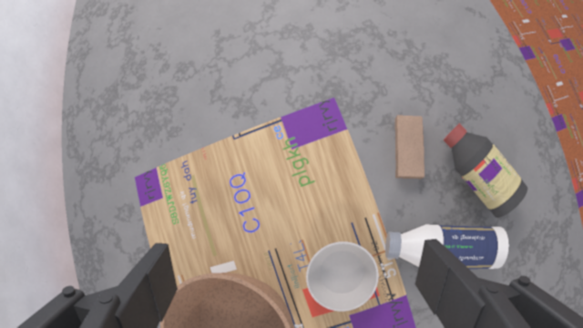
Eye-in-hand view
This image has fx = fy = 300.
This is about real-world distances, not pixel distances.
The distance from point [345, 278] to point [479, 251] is 16.2 cm.
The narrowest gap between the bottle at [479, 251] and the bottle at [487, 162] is 1.1 cm.
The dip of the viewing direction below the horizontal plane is 77 deg.
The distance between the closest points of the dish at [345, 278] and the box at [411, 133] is 9.4 cm.
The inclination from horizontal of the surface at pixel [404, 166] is 0 deg.
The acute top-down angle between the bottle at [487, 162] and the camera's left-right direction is 49 deg.
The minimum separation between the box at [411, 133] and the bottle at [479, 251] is 5.7 cm.
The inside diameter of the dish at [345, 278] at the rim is 7.7 cm.
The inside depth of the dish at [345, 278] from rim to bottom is 3.0 cm.
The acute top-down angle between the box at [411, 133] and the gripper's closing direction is 86 deg.
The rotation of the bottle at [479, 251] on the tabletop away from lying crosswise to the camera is 6 deg.
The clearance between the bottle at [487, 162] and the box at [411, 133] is 2.5 cm.
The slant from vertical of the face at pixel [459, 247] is 85 deg.
